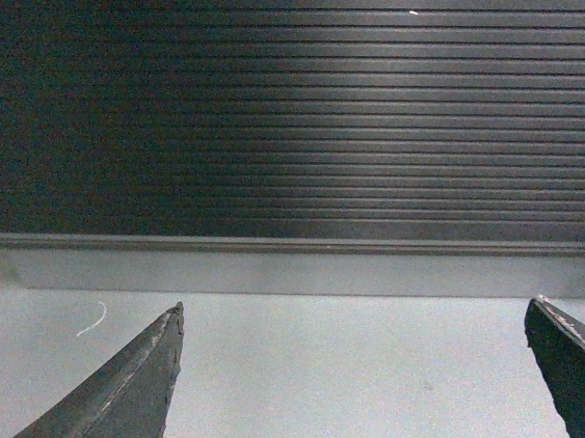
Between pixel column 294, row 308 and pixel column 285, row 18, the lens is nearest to pixel column 285, row 18.
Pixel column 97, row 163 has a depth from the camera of 78cm.
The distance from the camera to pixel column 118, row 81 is 69cm.
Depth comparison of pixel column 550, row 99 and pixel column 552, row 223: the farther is pixel column 552, row 223.
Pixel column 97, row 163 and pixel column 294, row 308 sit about 51cm from each other.
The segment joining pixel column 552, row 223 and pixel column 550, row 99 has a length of 25cm.
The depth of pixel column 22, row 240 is 87cm.
